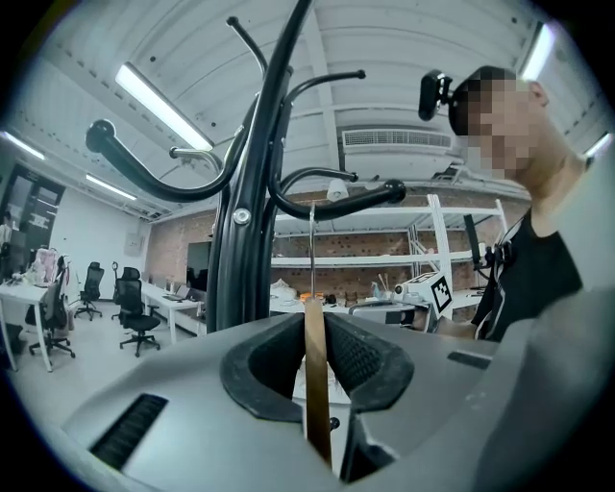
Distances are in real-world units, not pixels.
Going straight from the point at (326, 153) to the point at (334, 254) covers 5ft.
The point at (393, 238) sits 6ft from the camera.
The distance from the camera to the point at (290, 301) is 5ft.
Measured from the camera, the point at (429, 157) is 4ft away.
